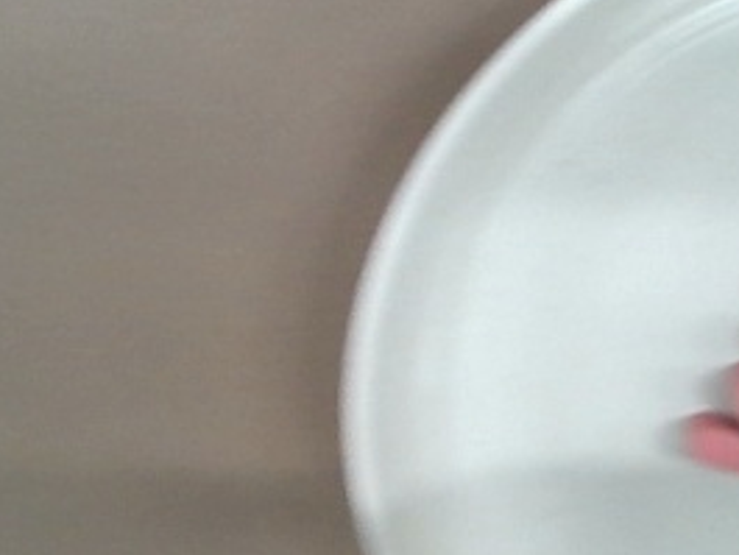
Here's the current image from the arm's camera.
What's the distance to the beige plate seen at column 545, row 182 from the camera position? 0.195 meters.
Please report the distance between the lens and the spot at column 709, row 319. 0.202 meters.
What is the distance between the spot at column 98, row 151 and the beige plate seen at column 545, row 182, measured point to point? 0.086 meters.
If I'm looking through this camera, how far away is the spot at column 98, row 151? 0.216 meters.
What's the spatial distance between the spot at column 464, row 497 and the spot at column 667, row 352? 0.050 meters.
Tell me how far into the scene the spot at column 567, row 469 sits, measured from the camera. 0.216 meters.
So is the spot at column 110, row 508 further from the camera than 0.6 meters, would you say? No.
